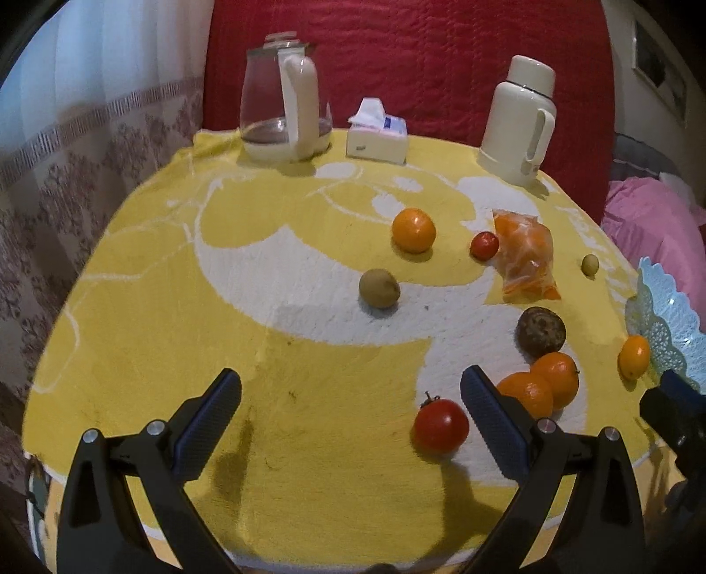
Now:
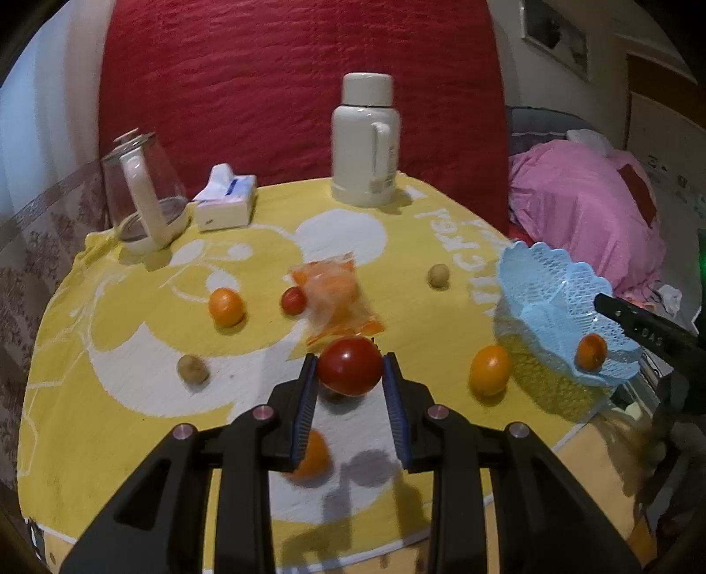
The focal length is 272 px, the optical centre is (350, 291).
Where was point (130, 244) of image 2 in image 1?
[258, 149]
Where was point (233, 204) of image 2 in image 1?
[394, 137]
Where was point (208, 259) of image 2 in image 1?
[368, 181]
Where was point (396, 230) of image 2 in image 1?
[545, 214]
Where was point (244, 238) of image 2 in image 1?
[405, 174]
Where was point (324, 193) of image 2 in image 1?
[470, 159]
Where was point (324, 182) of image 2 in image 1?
[468, 149]
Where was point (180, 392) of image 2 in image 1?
[353, 314]
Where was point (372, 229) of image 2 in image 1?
[526, 205]
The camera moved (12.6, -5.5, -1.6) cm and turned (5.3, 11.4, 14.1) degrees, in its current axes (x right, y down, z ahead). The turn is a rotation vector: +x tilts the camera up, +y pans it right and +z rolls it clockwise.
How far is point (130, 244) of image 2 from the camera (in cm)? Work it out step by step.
Same point in image 1: (258, 149)
Lens distortion: too large to triangulate
Depth ≈ 34.2 cm
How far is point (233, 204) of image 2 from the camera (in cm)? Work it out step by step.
Same point in image 1: (394, 137)
Lens distortion: too large to triangulate
Depth ≈ 39.0 cm
